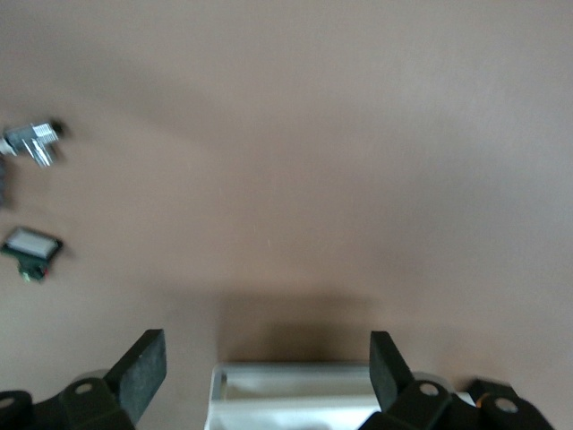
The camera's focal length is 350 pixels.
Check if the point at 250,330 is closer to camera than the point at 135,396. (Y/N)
N
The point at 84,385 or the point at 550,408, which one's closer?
point at 84,385
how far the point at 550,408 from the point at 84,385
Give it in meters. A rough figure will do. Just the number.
0.77
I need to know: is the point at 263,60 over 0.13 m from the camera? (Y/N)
Y
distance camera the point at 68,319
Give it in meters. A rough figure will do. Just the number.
0.46
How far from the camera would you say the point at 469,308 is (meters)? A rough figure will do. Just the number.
0.48
